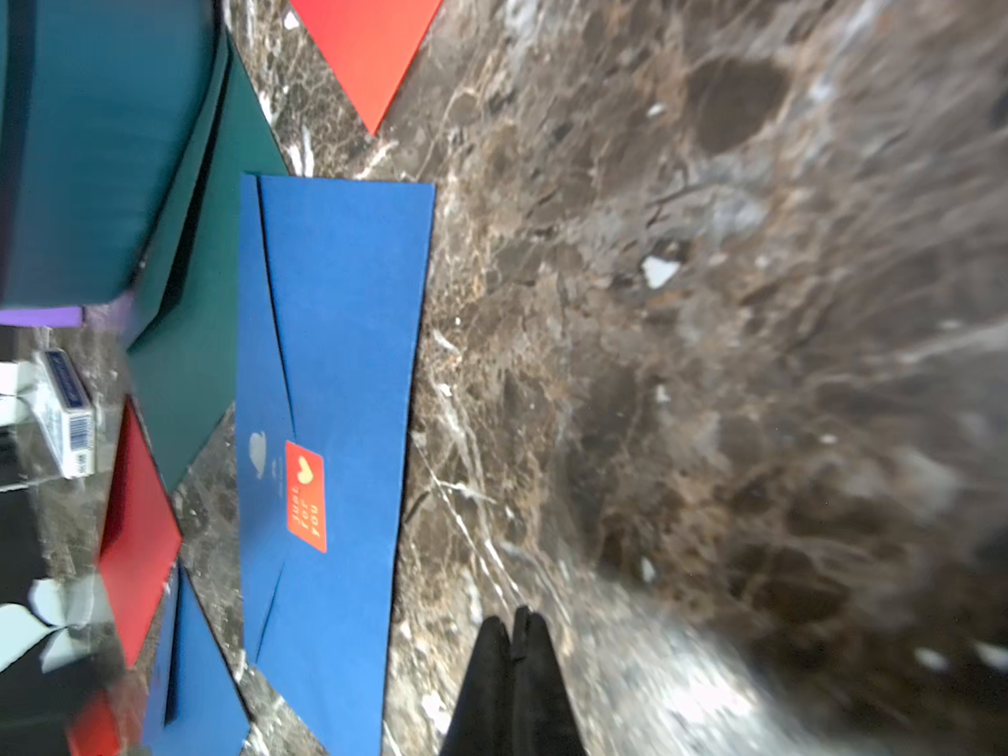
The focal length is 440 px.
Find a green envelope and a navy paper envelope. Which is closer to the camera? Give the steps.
Green envelope: pixel (181, 327), depth: about 24.0 cm
Navy paper envelope: pixel (335, 239), depth: about 15.4 cm
Comparison: 15.4 < 24.0
Answer: navy paper envelope
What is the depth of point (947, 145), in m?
0.066
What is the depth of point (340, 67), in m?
0.143
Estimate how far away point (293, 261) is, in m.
0.170
